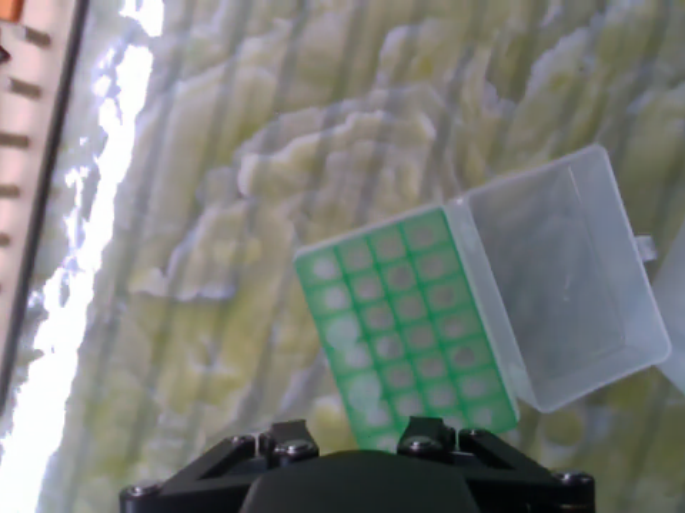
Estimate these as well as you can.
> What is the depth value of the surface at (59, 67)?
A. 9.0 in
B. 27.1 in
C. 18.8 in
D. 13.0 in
C
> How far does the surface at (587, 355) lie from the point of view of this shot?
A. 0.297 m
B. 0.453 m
B
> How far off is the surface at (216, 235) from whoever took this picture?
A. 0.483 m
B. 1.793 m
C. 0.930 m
A
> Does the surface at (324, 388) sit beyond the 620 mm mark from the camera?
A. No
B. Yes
A
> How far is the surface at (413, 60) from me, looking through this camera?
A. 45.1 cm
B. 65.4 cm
A
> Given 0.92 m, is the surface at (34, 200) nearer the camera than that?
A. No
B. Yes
B
